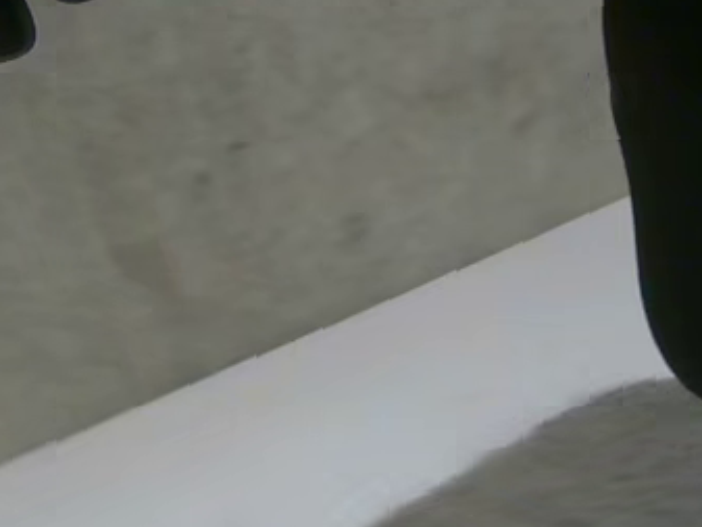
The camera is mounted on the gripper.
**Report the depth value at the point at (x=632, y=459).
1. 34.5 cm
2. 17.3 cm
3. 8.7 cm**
1.

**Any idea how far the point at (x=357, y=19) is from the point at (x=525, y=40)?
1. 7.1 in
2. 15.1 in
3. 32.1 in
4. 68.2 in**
1.

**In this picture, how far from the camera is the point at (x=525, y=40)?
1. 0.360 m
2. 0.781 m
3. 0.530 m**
2.

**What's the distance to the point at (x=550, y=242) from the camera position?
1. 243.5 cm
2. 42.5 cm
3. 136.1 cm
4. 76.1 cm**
4.

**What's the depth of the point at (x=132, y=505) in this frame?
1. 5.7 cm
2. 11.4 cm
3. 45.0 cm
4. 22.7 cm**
3.

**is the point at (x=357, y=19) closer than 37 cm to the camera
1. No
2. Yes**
1.

